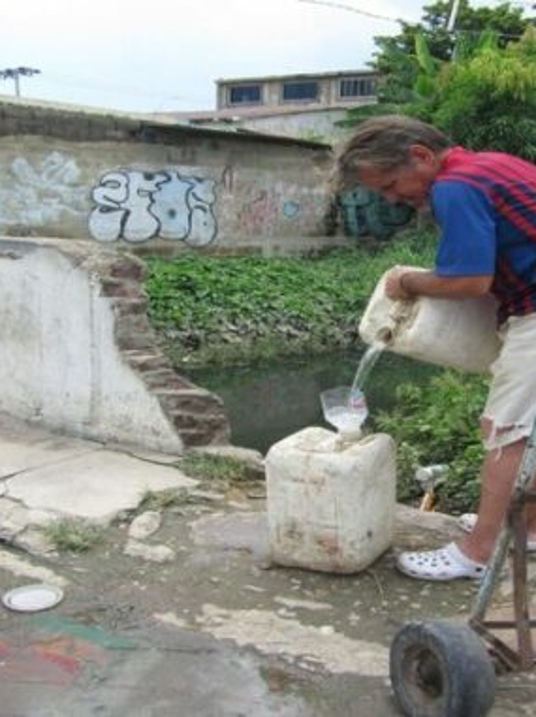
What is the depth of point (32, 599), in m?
2.895
